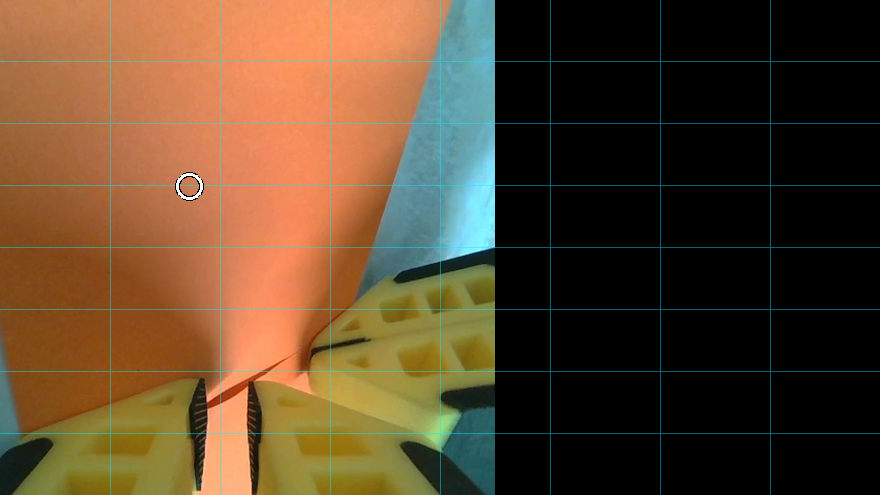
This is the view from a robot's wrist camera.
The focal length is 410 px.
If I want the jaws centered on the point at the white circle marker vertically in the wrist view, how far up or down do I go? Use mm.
Up by 50 millimeters.
